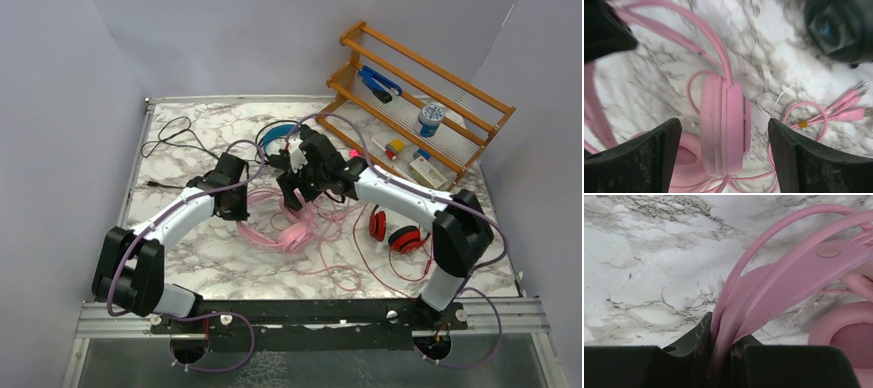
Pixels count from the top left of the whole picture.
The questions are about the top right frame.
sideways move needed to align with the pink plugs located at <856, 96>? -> 170 millimetres to the right.
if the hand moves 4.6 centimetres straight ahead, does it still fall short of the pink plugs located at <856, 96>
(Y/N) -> Y
